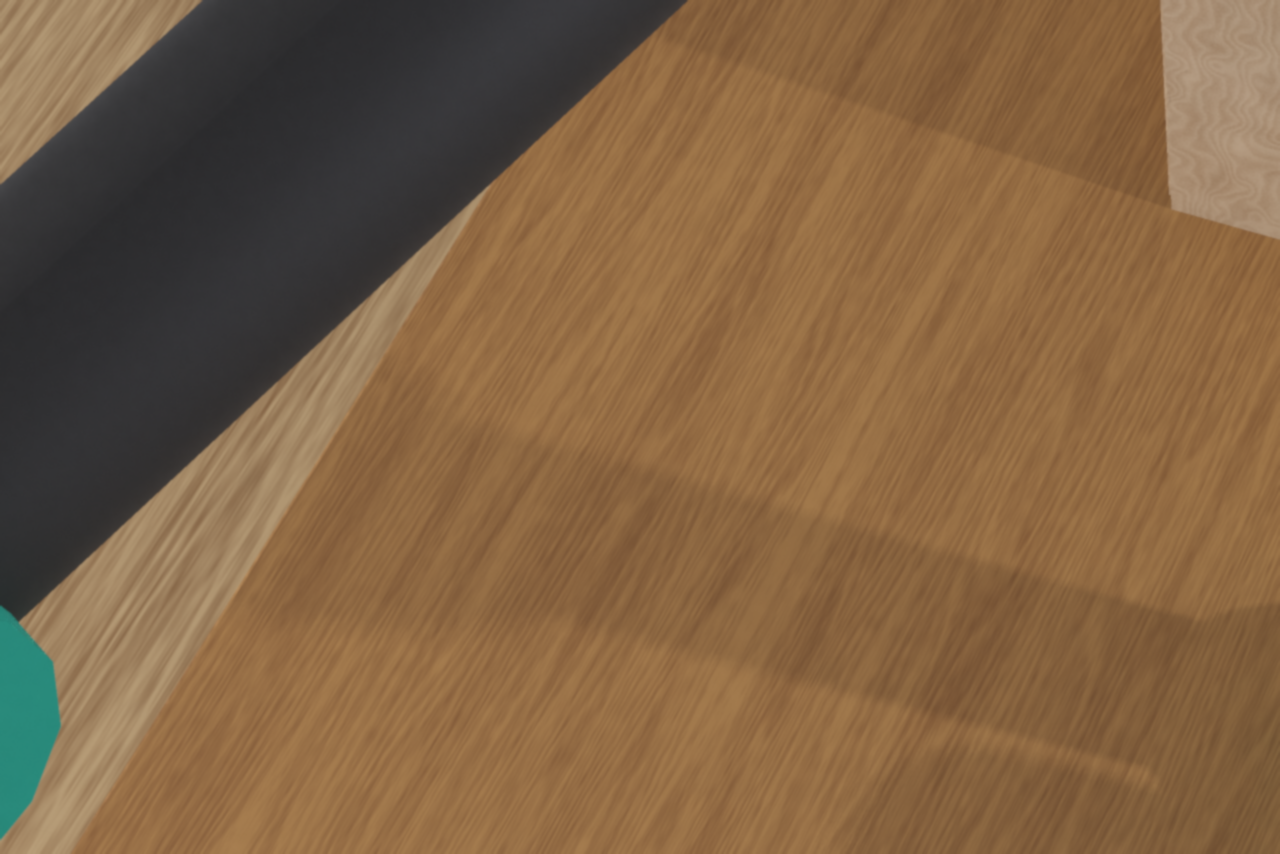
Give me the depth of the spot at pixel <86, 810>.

2.12 m.

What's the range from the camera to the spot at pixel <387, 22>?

0.58 m.

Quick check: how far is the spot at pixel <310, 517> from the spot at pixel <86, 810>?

0.85 m.

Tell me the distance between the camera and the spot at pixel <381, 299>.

2.31 m.

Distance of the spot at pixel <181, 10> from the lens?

2.49 m.

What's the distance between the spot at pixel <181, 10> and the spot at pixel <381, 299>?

0.31 m.

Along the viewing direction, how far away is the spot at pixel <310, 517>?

1.32 m.

